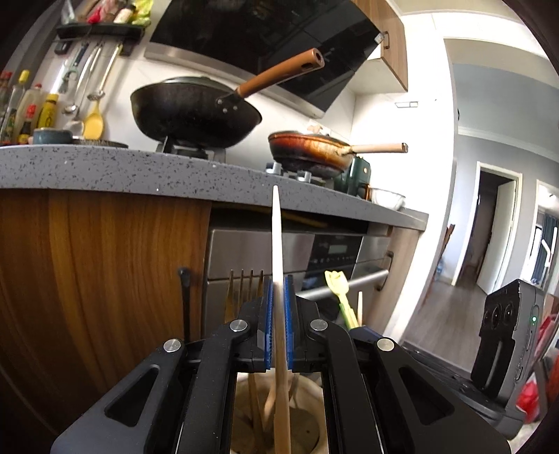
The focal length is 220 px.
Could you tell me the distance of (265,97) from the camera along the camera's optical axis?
83.2 centimetres

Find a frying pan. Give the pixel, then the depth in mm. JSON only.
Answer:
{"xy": [311, 150], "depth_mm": 611}

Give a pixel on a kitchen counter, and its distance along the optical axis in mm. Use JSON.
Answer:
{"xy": [104, 167], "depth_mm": 148}

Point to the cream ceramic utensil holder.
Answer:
(307, 424)

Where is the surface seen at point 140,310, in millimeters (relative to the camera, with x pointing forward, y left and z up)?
(228, 185, -105)

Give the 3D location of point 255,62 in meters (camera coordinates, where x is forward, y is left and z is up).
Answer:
(0.654, 0.093, 0.661)

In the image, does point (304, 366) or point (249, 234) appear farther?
point (249, 234)

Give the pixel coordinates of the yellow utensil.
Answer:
(338,290)

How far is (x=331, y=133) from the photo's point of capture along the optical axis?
44.68 inches

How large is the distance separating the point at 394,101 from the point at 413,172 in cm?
47.1

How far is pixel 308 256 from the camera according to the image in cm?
40.6

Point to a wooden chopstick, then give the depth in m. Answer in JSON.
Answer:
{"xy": [275, 237], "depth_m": 0.150}

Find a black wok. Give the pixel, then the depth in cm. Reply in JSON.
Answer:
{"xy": [195, 111], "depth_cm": 34.9}

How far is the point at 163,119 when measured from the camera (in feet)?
1.157

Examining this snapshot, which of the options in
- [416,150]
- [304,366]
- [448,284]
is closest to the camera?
[304,366]

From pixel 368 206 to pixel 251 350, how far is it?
0.441 meters

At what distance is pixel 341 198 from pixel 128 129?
0.714m

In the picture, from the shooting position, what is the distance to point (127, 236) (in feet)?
0.663

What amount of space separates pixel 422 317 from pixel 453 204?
2152 millimetres

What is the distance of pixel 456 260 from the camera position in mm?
2553

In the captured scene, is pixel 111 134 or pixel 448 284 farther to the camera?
pixel 448 284

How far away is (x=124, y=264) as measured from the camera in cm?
20.6

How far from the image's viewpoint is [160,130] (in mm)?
376
